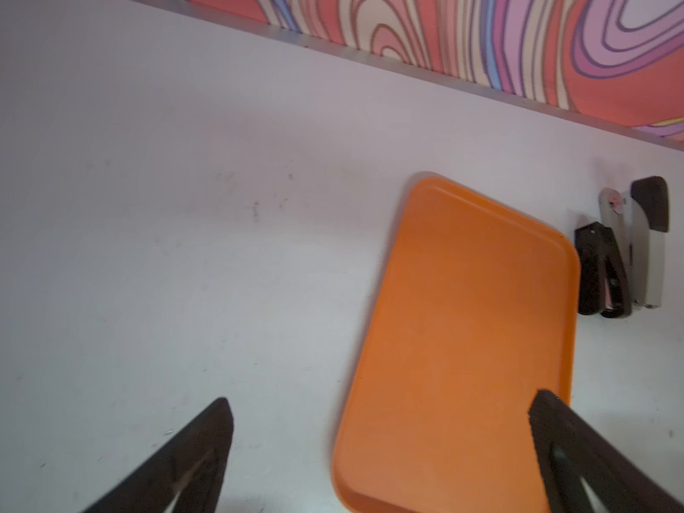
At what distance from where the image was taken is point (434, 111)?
0.359 metres

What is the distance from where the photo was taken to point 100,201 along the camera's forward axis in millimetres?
284

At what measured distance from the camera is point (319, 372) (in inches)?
10.62

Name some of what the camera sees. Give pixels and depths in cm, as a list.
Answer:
- black stapler [602, 270]: 30.3 cm
- orange tray [458, 338]: 28.9 cm

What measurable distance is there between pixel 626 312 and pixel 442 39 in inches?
15.06

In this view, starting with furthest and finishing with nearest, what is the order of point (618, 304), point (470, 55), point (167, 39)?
point (470, 55)
point (167, 39)
point (618, 304)

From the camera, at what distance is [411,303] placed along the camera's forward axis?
0.956 ft

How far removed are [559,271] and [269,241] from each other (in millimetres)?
337

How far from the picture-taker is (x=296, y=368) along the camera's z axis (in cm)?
26.9

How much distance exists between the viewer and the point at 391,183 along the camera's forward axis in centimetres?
32.6

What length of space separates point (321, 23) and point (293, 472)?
461 mm

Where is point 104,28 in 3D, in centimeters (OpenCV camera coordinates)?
(-24.9, -22.6, 32.7)

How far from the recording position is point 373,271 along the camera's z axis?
298 mm

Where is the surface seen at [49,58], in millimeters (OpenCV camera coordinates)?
(-287, -184, 311)

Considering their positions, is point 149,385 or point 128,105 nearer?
point 149,385

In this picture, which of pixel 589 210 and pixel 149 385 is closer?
pixel 149 385

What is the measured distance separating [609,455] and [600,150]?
0.491 metres

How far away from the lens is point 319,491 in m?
0.248
